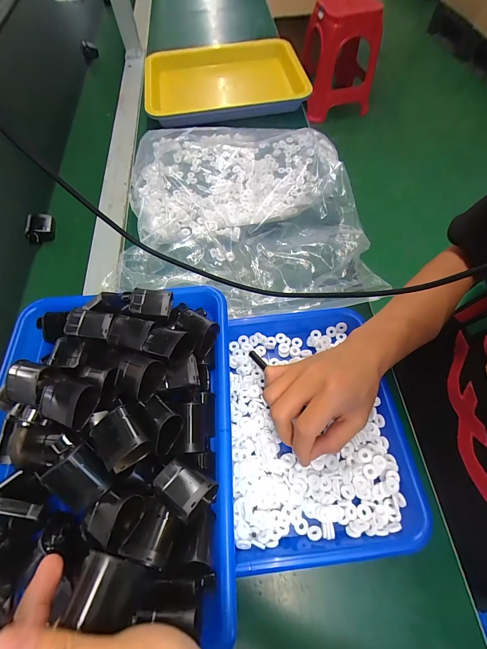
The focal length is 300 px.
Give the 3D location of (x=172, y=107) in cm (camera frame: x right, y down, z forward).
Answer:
(-20.7, -63.1, 87.1)

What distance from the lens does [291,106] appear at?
0.612 meters

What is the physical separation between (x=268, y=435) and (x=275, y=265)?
9.45 inches

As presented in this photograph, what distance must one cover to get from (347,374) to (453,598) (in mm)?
217

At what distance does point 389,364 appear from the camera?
0.305 m

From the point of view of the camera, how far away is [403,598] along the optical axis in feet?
0.881

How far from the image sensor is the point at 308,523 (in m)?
0.289

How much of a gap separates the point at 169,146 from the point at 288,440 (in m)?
0.544

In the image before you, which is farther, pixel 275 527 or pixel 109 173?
pixel 109 173

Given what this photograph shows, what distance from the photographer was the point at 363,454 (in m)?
0.303

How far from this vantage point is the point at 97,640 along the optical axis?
0.143 meters

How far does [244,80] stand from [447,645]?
3.678ft

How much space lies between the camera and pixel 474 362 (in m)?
0.304

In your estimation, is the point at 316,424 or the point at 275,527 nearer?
the point at 316,424

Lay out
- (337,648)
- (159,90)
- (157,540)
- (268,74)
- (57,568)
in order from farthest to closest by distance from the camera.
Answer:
(268,74), (159,90), (337,648), (157,540), (57,568)

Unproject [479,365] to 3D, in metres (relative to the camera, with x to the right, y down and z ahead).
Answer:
(0.235, 0.041, 0.298)

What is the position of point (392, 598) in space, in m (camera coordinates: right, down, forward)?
(0.134, 0.246, 0.269)

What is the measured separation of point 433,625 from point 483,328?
270mm

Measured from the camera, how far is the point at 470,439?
30.4cm

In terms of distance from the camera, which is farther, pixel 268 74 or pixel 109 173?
pixel 268 74

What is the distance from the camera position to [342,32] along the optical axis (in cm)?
163.9

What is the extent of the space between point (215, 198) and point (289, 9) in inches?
89.61

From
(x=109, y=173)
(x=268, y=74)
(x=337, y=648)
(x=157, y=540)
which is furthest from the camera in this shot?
(x=268, y=74)
